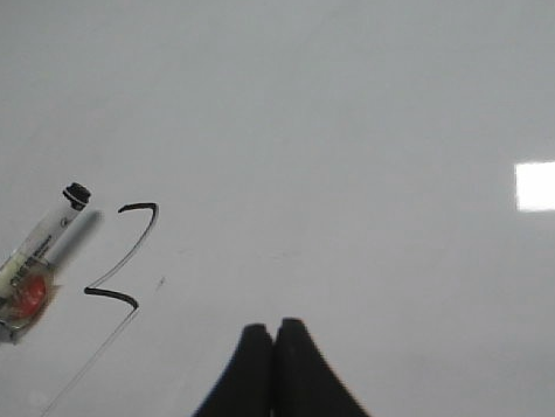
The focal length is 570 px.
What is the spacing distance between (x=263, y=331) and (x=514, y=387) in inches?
5.64

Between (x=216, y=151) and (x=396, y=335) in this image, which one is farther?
(x=216, y=151)

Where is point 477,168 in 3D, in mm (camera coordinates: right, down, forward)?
(88, -18, 254)

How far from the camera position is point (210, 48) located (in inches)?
14.70

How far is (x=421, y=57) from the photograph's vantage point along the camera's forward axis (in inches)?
11.46

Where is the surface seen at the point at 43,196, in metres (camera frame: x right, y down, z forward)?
(-0.163, -0.008, 0.402)

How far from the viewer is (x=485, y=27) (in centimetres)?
28.0

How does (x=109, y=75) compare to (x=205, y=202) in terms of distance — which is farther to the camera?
(x=109, y=75)

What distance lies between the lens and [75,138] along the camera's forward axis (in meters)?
0.408

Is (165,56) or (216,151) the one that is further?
(165,56)

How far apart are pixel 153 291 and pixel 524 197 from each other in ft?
0.639

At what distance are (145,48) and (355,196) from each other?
0.214m

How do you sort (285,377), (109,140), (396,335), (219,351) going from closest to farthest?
(285,377), (396,335), (219,351), (109,140)

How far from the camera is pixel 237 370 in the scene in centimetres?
9.2

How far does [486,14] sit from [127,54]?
0.816 ft

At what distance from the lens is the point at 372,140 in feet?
0.938

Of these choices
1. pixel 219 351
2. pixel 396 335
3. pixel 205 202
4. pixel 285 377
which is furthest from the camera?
pixel 205 202

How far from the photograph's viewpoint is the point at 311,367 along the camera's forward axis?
0.305ft

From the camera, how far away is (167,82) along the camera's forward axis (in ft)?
1.252

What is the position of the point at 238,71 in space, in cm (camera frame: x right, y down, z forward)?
(-2.4, -8.4, 35.2)

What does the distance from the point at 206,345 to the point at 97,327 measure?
78 mm

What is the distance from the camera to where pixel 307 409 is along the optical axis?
0.265 feet

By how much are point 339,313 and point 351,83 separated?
0.408 ft
